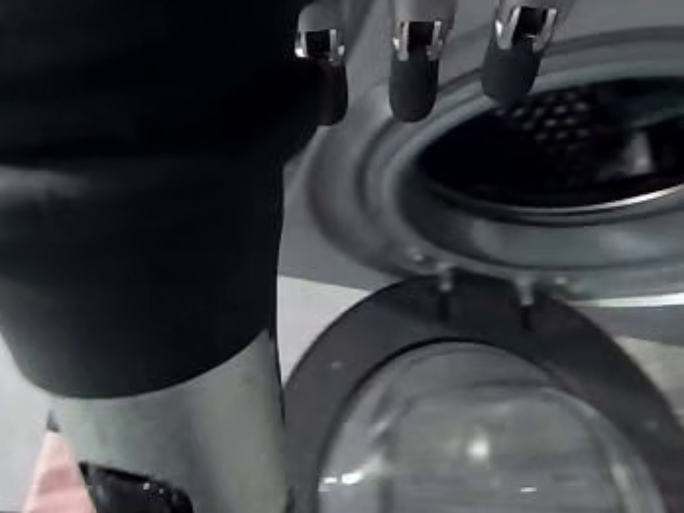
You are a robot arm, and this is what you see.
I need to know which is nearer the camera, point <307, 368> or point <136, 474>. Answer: point <136, 474>
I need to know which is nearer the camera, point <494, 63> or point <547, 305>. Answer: point <494, 63>
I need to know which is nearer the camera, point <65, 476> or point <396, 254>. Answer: point <396, 254>
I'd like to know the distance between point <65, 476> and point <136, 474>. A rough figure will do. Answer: ~885 mm
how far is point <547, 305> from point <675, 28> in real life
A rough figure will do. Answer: ~381 mm
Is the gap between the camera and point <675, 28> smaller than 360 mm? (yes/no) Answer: yes
